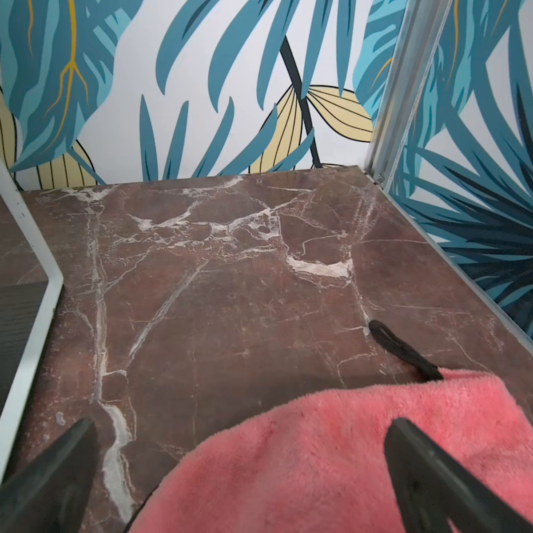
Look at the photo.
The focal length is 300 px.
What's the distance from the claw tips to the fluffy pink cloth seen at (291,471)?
~7.8 centimeters

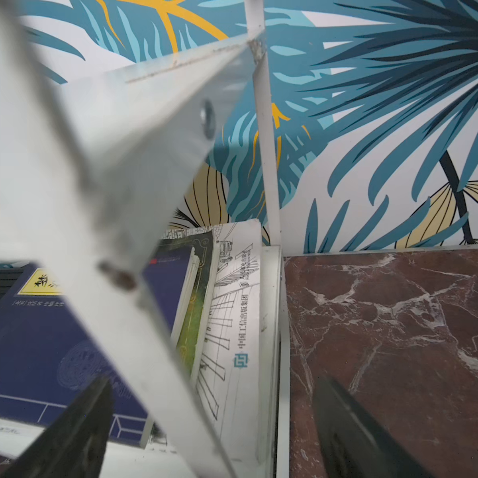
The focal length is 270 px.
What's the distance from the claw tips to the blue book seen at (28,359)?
~17.0 centimeters

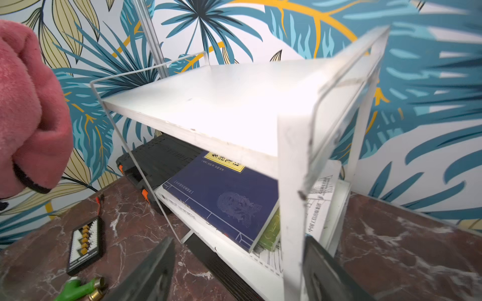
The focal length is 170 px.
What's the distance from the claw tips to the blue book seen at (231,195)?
~15.2 centimeters

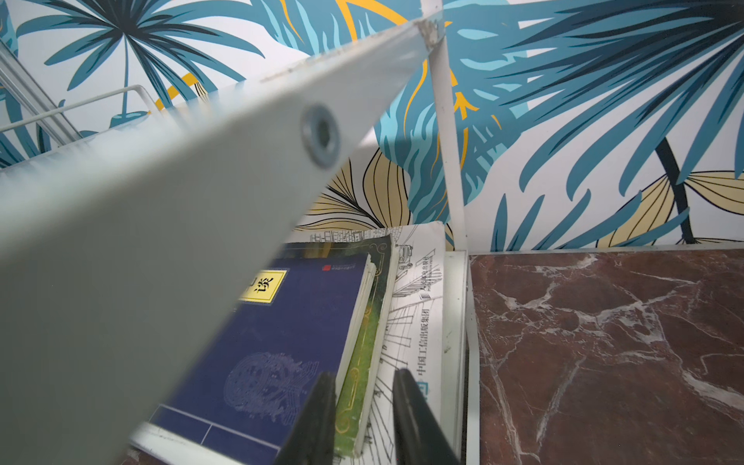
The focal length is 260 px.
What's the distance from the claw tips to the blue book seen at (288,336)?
~10.5 centimeters

